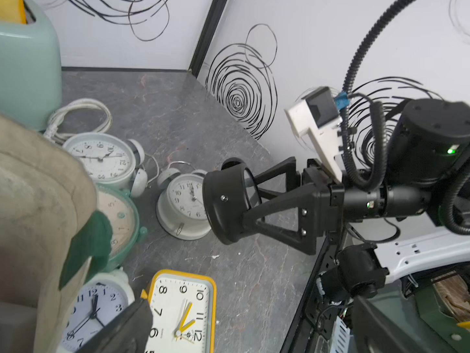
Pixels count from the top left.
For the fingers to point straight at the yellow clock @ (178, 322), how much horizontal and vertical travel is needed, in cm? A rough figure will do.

Approximately 10 centimetres to the left and 21 centimetres down.

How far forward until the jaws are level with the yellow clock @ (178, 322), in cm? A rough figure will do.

The yellow clock @ (178, 322): 12 centimetres.

